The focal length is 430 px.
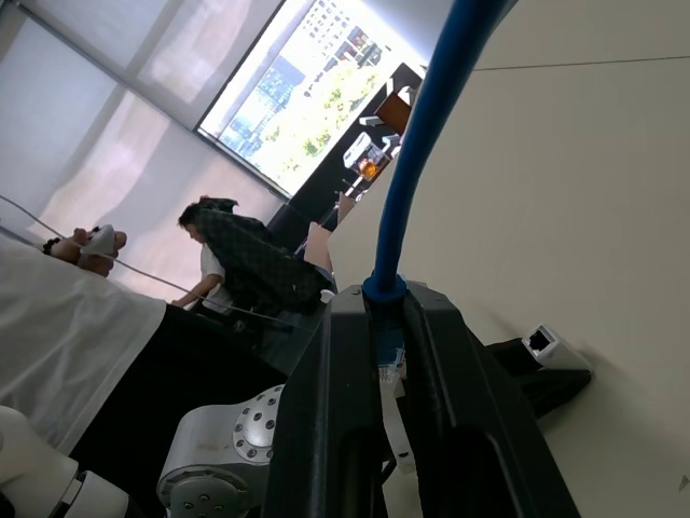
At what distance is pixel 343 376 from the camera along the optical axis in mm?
63

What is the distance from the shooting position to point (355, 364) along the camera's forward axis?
6.5 cm

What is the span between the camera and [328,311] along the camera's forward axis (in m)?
0.078

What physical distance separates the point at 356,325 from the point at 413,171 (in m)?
0.028

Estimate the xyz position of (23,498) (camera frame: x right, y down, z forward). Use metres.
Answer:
(-0.207, 0.157, 0.276)

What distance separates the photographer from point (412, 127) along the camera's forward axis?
66 mm

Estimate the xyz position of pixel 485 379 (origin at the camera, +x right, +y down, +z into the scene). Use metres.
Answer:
(0.022, 0.018, 0.063)

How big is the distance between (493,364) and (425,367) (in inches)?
0.41

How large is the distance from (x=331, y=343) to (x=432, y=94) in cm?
4.1

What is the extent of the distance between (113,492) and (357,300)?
33.5 centimetres

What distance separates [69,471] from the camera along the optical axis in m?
0.302

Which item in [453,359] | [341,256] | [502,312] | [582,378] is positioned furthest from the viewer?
[341,256]

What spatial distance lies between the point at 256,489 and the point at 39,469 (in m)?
0.151

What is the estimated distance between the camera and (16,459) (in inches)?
11.02

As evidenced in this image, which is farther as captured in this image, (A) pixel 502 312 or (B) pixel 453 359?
(A) pixel 502 312

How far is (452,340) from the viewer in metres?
0.070

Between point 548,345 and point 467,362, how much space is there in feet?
0.642

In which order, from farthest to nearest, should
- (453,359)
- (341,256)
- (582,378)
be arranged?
(341,256), (582,378), (453,359)

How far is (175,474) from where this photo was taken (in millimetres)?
271

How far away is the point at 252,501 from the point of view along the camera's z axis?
28.1cm

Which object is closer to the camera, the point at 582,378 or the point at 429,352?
the point at 429,352

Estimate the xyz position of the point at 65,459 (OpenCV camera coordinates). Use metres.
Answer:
(-0.204, 0.149, 0.312)

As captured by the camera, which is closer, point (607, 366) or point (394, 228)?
point (394, 228)
